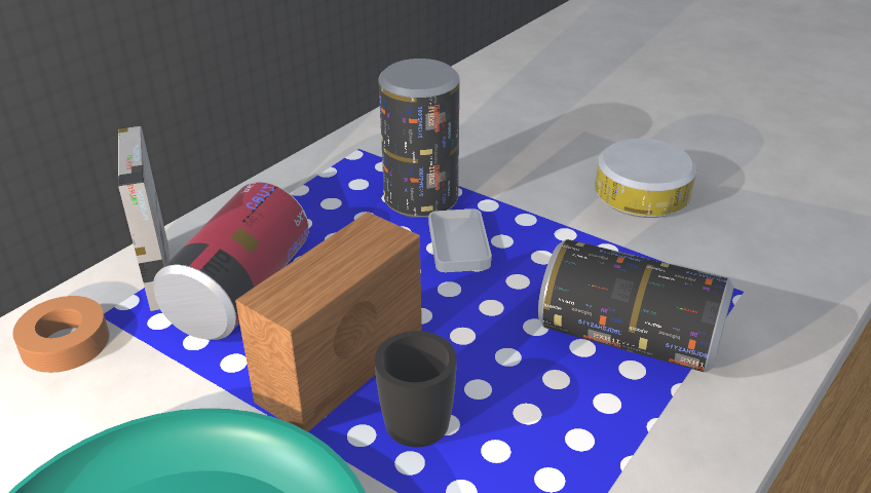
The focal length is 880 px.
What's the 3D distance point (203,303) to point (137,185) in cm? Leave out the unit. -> 9
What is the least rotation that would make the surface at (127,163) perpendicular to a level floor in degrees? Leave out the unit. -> 90
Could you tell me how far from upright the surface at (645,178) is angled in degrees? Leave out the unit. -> 89
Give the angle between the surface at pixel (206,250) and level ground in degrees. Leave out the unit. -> 5
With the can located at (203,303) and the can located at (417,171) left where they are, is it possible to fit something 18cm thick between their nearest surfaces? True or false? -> False.
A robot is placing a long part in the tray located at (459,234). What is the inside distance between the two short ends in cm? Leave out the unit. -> 7
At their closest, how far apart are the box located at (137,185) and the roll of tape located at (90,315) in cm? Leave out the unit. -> 3
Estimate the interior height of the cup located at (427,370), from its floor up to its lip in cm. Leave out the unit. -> 5
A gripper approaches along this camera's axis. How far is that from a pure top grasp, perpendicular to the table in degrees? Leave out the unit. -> 54
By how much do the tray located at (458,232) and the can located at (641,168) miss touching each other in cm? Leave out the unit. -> 11
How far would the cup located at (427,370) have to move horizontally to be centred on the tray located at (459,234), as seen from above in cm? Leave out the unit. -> 20
